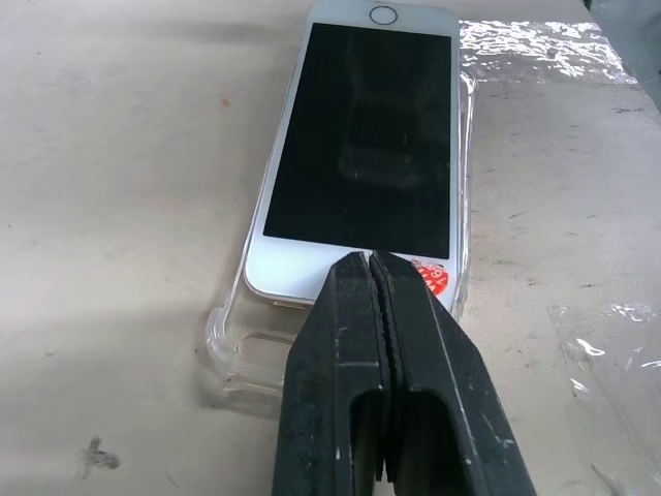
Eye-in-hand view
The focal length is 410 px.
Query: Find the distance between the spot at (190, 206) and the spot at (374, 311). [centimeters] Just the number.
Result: 7.7
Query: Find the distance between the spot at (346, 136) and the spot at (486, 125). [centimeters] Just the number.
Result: 5.6
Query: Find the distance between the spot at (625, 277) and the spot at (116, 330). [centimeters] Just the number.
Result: 13.9
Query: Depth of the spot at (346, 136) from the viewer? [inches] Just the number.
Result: 5.0
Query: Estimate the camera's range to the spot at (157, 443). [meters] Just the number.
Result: 0.090
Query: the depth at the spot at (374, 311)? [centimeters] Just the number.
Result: 7.1
